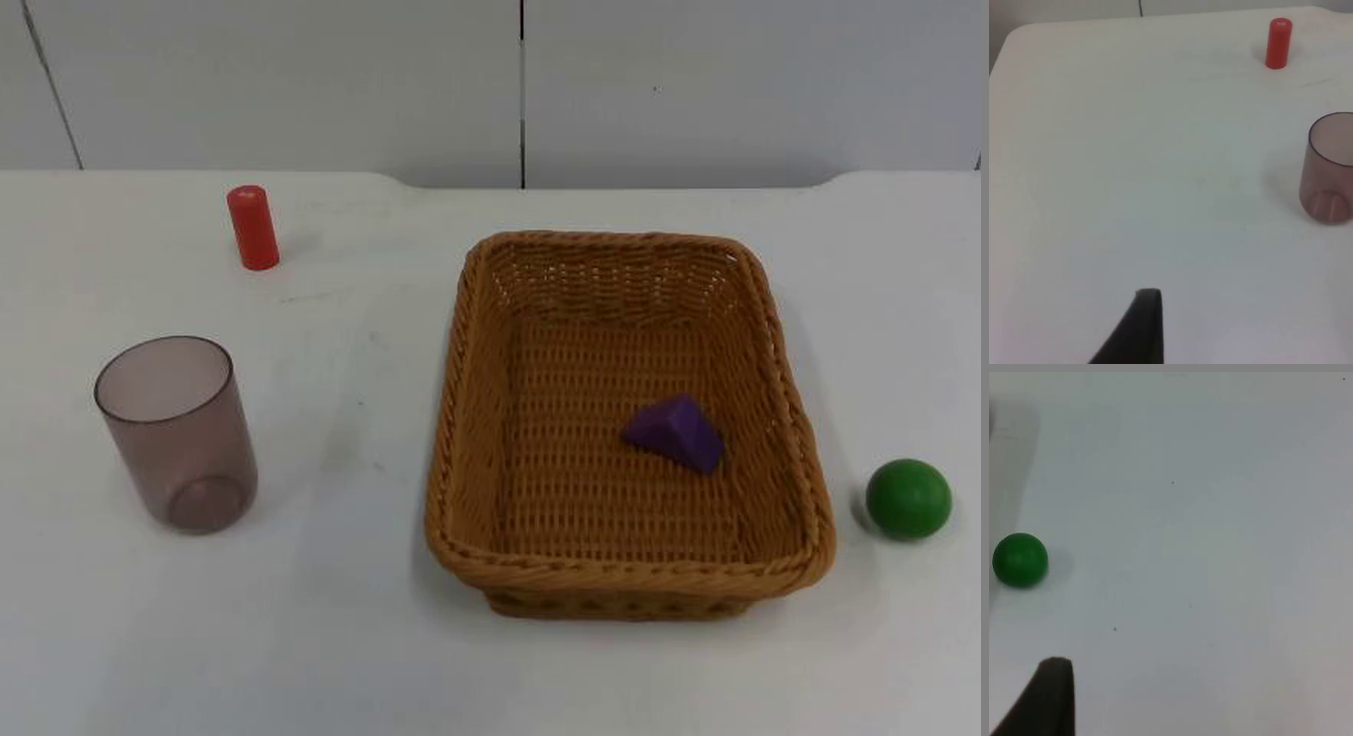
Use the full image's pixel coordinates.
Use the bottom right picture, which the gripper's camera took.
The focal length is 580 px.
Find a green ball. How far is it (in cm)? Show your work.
Position in the image: (1021, 559)
Endpoints: (1020, 533), (1020, 589)
Apparent span = 589 - 533 = 56 px
Actual span ≈ 4.4 cm
Depth = focal length × actual span / apparent span = 580 × 4.4 / 56 = 45.6 cm
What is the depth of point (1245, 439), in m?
0.589
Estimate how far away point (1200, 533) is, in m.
0.504
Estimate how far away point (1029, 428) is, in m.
0.606
